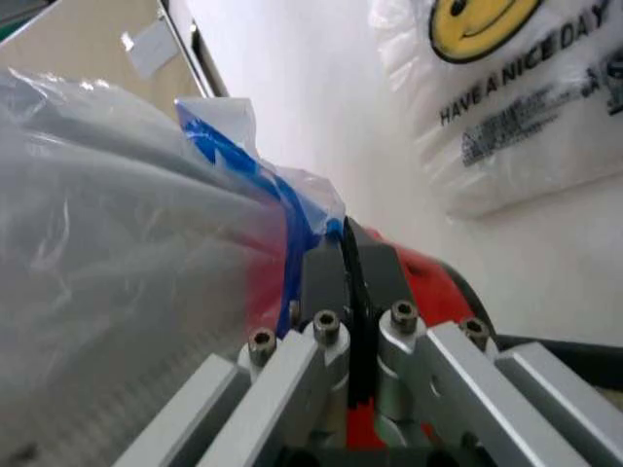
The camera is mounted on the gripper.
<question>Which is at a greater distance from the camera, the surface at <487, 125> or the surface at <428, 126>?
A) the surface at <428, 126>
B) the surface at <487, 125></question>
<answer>A</answer>
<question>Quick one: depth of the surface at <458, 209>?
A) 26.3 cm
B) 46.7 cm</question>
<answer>B</answer>
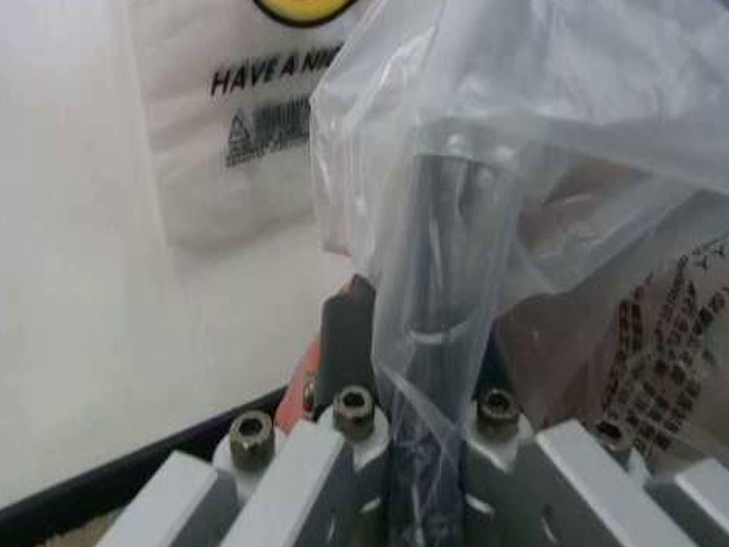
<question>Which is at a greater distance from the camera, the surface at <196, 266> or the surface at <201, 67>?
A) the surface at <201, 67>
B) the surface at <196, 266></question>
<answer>B</answer>
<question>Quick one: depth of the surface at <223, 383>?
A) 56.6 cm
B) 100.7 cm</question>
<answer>A</answer>
